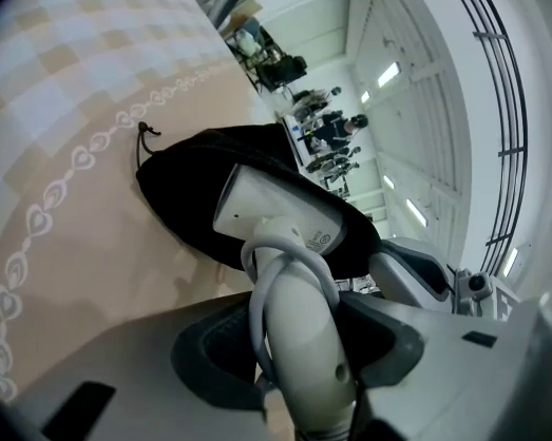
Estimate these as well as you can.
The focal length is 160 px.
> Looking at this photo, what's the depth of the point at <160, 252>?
11.6 centimeters
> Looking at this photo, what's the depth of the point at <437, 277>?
10.6 centimeters
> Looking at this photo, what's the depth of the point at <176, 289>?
11.9 centimeters
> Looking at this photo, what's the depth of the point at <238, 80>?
26.7 centimeters
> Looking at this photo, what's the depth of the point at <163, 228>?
12.2 centimeters
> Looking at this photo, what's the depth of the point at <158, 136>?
12.8 centimeters
